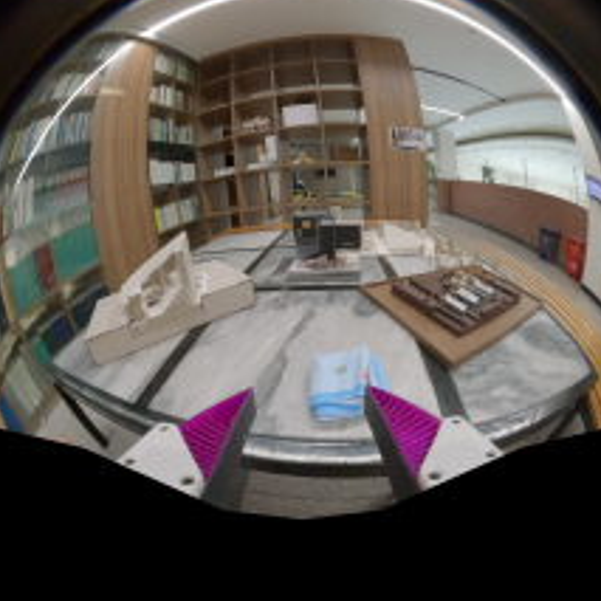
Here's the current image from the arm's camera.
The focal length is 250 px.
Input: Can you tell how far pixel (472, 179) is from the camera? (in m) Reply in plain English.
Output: From the viewpoint of this photo, pixel (472, 179) is 5.03 m away.
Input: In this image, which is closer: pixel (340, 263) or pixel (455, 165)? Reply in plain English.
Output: Between pixel (340, 263) and pixel (455, 165), the one more in the foreground is pixel (340, 263).
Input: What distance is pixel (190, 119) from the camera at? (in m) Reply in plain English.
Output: In this image, the depth of pixel (190, 119) is roughly 2.31 m.
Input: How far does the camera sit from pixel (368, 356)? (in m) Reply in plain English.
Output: Seen from the camera, pixel (368, 356) lies at a depth of 0.42 m.
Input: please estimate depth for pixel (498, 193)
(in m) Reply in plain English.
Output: In camera coordinates, pixel (498, 193) has a depth of 3.69 m.
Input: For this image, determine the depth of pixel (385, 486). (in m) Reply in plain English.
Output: From the look of it, pixel (385, 486) is 0.55 m from the camera.
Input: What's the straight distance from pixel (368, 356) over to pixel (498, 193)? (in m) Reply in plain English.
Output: The distance of pixel (368, 356) from pixel (498, 193) is about 5.92 m.
